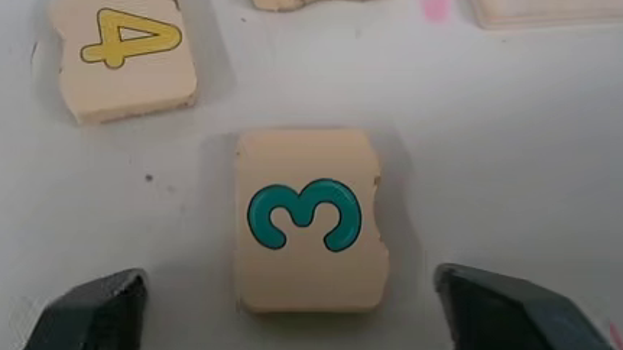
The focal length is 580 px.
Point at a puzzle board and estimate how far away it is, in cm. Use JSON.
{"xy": [502, 3], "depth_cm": 13.2}
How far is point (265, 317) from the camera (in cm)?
10.6
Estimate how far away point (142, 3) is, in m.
0.126
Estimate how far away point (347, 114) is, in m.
0.121
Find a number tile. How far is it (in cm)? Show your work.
Position in the image: (129, 67)
Edges: (63, 54), (184, 31)
Apparent size = sqrt((184 - 63)^2 + (54 - 31)^2) = 123 px
True size: about 2.6 cm
Distance from the camera = focal length * true size / apparent size = 580 * 2.6 / 123 = 12.3 cm
